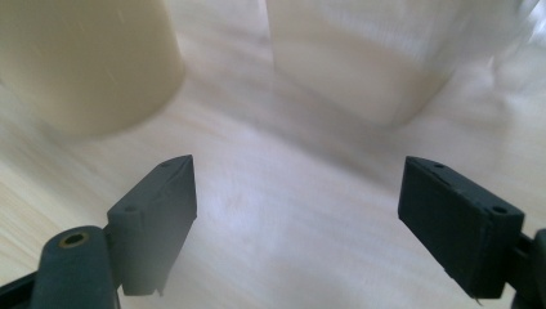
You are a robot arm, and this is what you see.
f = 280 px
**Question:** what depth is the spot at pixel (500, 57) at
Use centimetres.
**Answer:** 26 cm

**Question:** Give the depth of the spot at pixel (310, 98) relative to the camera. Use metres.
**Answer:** 0.24 m

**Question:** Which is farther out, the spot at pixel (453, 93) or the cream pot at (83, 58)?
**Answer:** The spot at pixel (453, 93)

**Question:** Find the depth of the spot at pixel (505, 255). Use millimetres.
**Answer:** 66 mm

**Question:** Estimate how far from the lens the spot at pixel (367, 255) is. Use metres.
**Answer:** 0.17 m

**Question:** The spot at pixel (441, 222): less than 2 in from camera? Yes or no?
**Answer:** No

